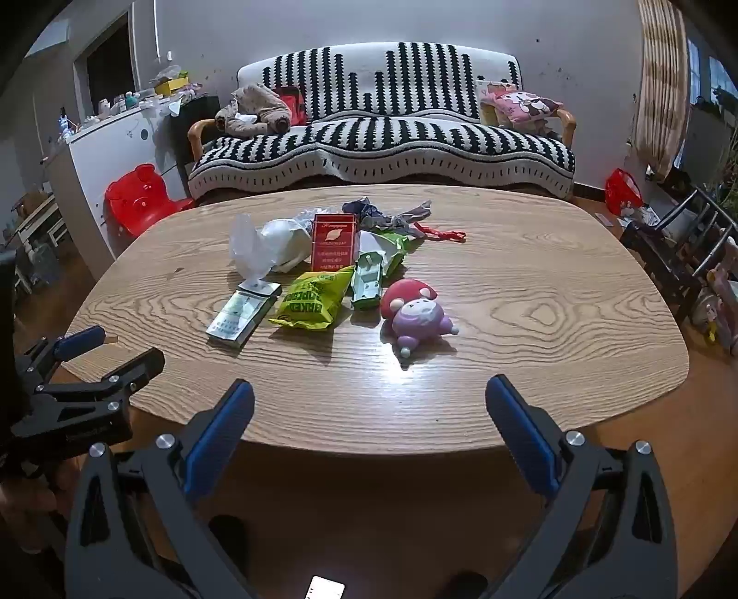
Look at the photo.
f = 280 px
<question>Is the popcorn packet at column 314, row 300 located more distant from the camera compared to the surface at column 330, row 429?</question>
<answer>Yes</answer>
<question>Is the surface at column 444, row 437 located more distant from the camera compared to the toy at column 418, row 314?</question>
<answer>No</answer>
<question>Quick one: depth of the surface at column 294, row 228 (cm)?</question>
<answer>35.2cm</answer>
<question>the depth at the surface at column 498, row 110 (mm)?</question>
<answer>1007mm</answer>
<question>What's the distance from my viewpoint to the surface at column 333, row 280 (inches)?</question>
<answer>11.9in</answer>
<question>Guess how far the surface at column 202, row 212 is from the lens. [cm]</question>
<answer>59.0cm</answer>
